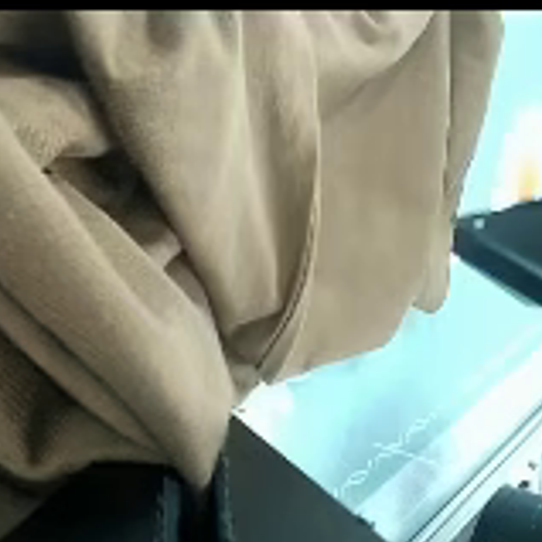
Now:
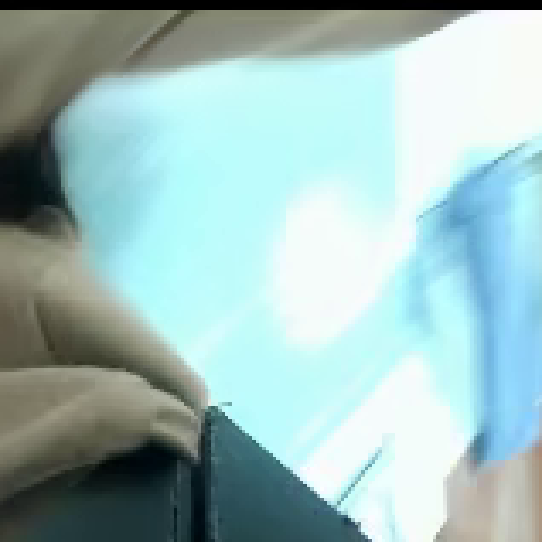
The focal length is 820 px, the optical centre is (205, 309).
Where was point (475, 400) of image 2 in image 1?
out of view
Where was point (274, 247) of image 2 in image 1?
[510, 147]
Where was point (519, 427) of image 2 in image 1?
out of view
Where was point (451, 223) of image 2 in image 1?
out of view
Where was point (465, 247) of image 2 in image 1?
out of view
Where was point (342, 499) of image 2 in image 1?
[510, 433]
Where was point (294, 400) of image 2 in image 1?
[492, 318]
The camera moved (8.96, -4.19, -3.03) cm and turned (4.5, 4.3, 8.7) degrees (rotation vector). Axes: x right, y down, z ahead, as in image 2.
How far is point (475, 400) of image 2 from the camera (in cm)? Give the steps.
Match in image 1: out of view, so can't triangulate
Depth ≈ 86.4 cm
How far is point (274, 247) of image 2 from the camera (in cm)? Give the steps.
Match in image 1: (510, 147)
Lens distortion: small
Corrected for the turn = (510, 147) rotated by (-4.5, -4.3, -8.7) degrees = (416, 178)
Disparity in x = 416 - 274 = 142 px
Pixels from centre = 416 - 205 = 211 px
Depth = (focal length × move right - pixels from centre × move ahead) / disparity = (820 × 8.96 - 211 × (-3.03)) / 142 = (7347.2 - (-639.33)) / 142 = 7986.53 / 142 = 56.2 cm
